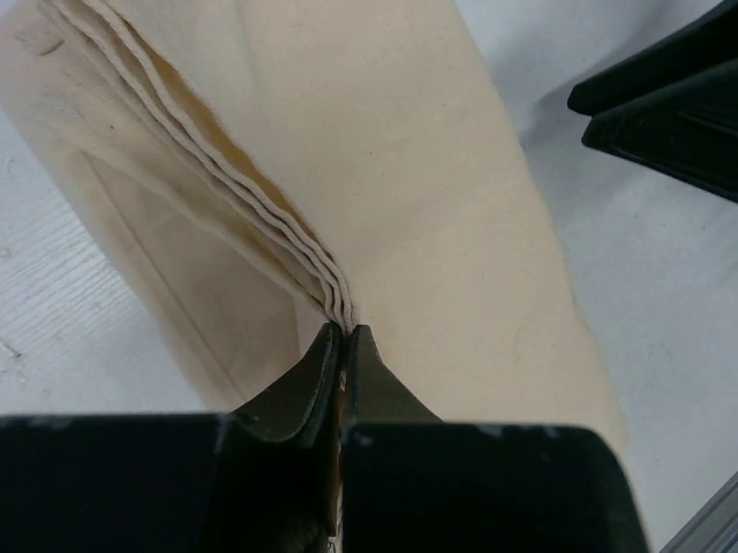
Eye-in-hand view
- What distance separates the point at x=294, y=73 from the camera, in centimetres? Return JSON.
- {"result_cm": 21.0}
- What distance separates the wrap at pixel x=450, y=173 from the camera, in centimetres? Return JSON.
- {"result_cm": 24.1}
- What distance separates the point at x=718, y=394 from the camera, in centimetres? Return JSON.
- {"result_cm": 37.1}
- What distance separates the point at x=506, y=27 from the camera, in centimetres? Return JSON.
- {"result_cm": 26.4}
- What distance separates the point at x=737, y=207 from the camera, in centimetres? Return JSON.
- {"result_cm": 34.3}
- What distance separates the point at x=324, y=187 from the camera, in centimetres? Return JSON.
- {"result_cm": 22.1}
- What's the z-distance of the point at x=63, y=257 from the camera, in centimetres? Return JSON.
- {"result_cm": 20.7}
- How far from the camera would you say the point at x=587, y=53 is, in centimetres? Return JSON.
- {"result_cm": 28.4}
